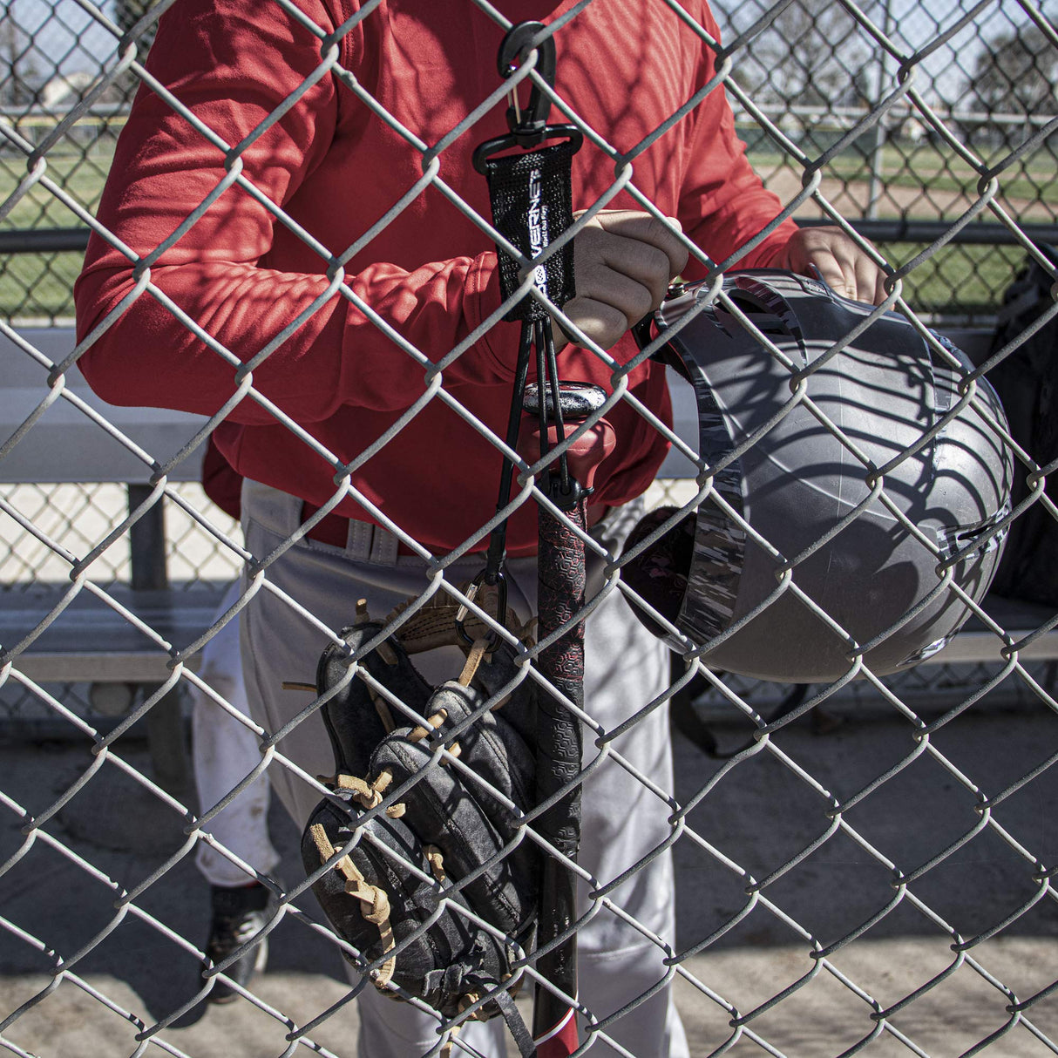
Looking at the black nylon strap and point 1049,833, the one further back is point 1049,833.
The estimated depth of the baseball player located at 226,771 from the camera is 163.1 cm.
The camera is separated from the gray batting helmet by 100.3 cm.
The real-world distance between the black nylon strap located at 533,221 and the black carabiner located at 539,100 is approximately 7.2 cm.
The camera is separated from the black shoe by 161.8 cm.
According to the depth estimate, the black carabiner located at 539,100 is 85.2 cm from the camera.
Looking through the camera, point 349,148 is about 105.2 cm away.
